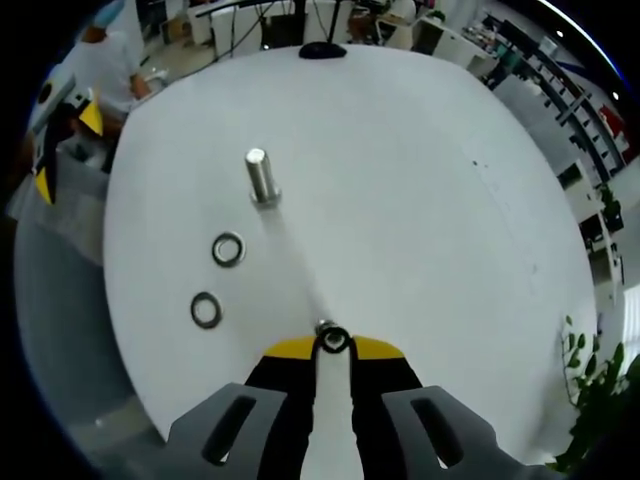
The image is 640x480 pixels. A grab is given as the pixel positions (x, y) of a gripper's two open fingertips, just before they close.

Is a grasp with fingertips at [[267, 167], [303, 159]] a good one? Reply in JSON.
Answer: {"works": false, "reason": "finger_hits_object"}

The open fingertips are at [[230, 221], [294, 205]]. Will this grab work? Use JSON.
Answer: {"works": false, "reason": "misses"}

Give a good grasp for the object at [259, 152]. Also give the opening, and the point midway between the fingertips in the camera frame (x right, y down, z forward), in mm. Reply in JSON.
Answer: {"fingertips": [[227, 180], [298, 176]], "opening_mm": 65, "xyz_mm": [-58, -60, 176]}

